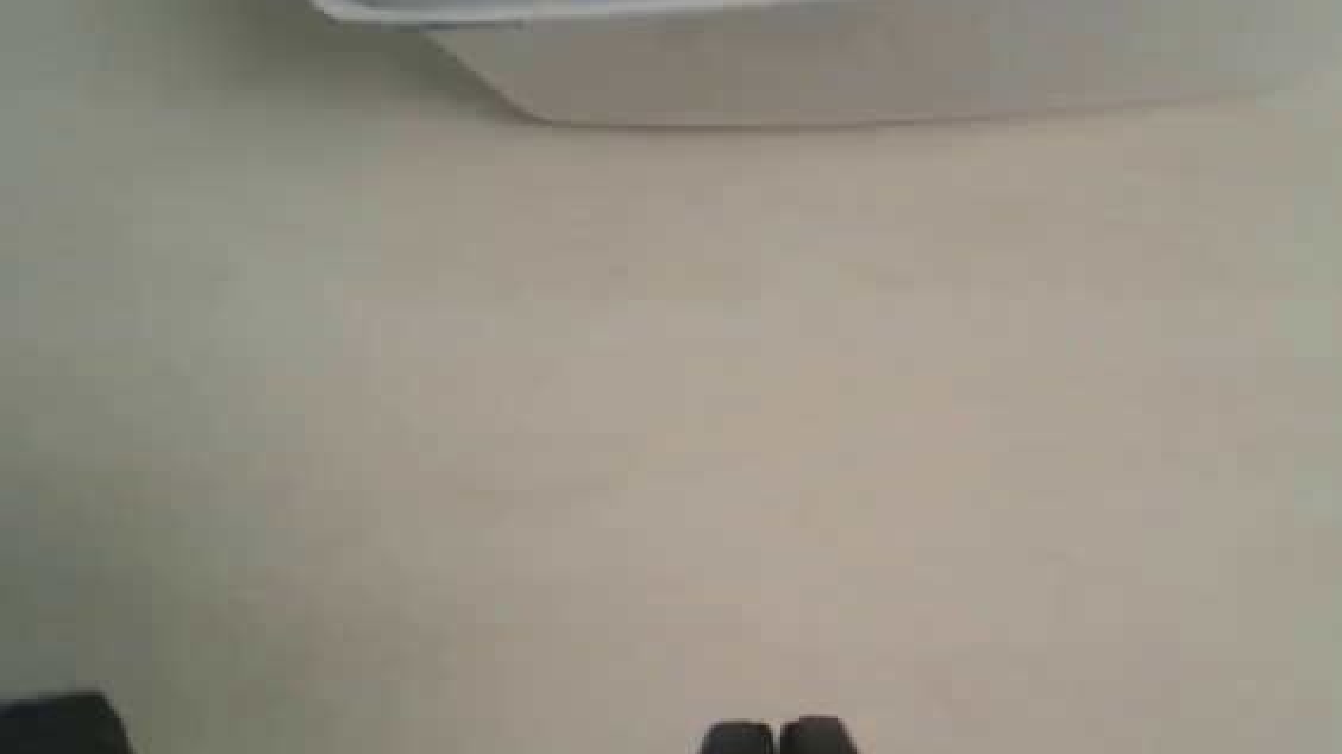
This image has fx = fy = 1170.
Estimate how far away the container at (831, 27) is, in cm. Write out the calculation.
Actual span ~ 14.0 cm
Edges: (436, 42), (1274, 42)
Apparent span = 1274 - 436 = 838 px
Depth = focal length * actual span / apparent span = 1170 * 14.0 / 838 = 19.5 cm
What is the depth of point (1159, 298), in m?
0.208
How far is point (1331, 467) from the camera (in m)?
0.196
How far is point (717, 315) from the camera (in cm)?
23.4
